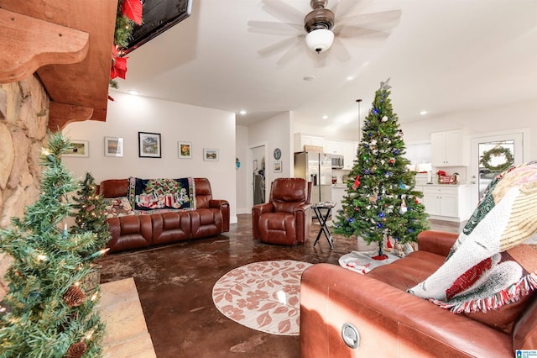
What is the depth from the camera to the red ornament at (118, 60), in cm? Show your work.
Opposite edges: (114, 44), (112, 79)
True span parallel to the image plane ≈ 16.5 cm
Apparent span = √((114 - 112)² + (79 - 44)²) = 35 px
Focal length ≈ 230 px
Distance = focal length · true span / apparent span = 230 · 16.5 / 35 = 108.4 cm
